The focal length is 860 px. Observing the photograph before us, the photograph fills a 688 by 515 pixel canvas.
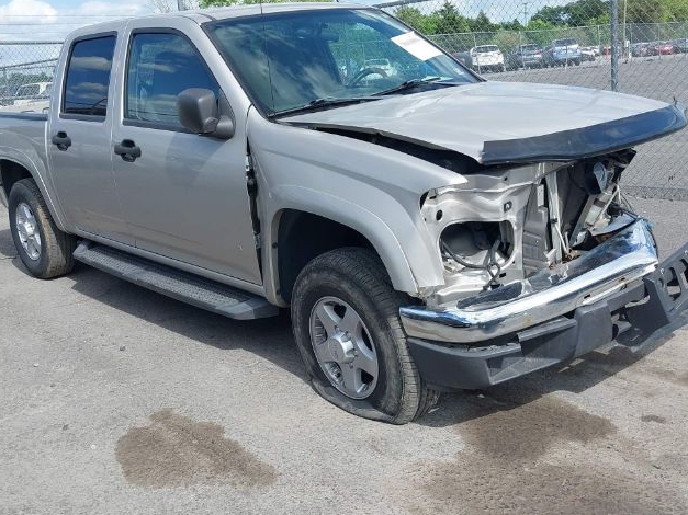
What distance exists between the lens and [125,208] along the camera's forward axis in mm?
5750

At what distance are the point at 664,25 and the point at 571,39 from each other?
124 cm

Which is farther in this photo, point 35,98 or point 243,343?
point 35,98

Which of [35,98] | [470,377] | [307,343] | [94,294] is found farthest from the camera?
[35,98]

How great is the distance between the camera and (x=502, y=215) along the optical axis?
12.7ft

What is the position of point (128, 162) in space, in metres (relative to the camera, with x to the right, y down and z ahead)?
(-1.39, -0.61, 5.52)

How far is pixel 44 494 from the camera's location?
394 cm

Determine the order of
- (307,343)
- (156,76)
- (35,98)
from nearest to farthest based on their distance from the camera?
1. (307,343)
2. (156,76)
3. (35,98)

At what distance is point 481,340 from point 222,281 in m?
1.99

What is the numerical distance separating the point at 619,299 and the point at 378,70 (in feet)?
6.66

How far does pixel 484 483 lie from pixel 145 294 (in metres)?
3.99

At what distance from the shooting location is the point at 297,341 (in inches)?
183

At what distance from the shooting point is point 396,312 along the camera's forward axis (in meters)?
3.99

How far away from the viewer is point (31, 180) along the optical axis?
289 inches

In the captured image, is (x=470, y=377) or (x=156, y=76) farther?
(x=156, y=76)

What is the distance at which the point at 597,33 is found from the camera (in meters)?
10.0

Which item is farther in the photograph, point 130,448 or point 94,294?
point 94,294

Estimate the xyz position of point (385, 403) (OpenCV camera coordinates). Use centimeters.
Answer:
(20, 71, 423)

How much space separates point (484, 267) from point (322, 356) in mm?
1053

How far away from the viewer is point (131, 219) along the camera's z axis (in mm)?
5749

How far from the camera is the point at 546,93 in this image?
4.61 metres

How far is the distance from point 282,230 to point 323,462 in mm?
1258

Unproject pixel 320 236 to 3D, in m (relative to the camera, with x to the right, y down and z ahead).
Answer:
(-0.13, -0.12, 4.69)
